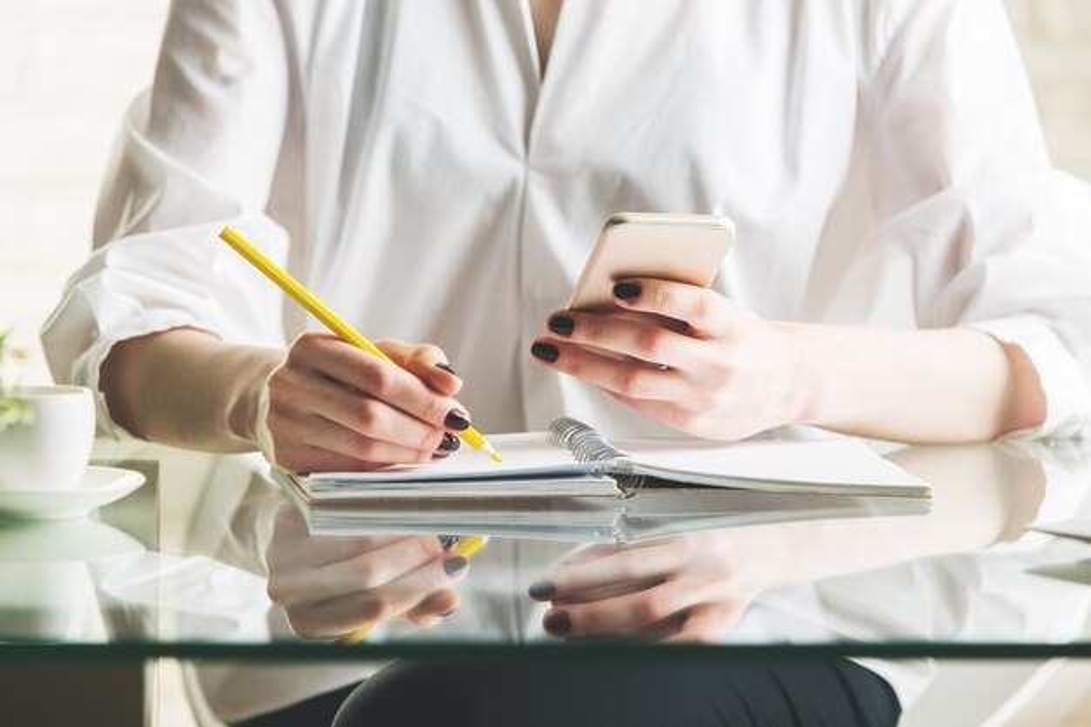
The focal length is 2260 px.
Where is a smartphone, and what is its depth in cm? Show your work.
Position in the image: (652, 253)
Opposite edges: (577, 281), (734, 227)
Span in the image = √((734 − 577)² + (281 − 227)²) = 166 px
Physical span ≈ 7.3 cm
Distance = focal length × physical span / span in the image = 2260 × 7.3 / 166 = 99.4 cm
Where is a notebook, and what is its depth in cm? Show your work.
Position in the image: (617, 469)
Opposite edges: (277, 480), (926, 485)
Span in the image = √((926 − 277)² + (485 − 480)²) = 649 px
Physical span ≈ 28.8 cm
Distance = focal length × physical span / span in the image = 2260 × 28.8 / 649 = 100.3 cm
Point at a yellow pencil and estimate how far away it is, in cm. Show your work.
Position in the image: (328, 318)
Opposite edges: (223, 231), (499, 461)
Span in the image = √((499 − 223)² + (461 − 231)²) = 359 px
Physical span ≈ 16.3 cm
Distance = focal length × physical span / span in the image = 2260 × 16.3 / 359 = 102.6 cm
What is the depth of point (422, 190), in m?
1.385
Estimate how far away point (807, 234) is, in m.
1.419
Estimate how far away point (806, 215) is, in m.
1.416
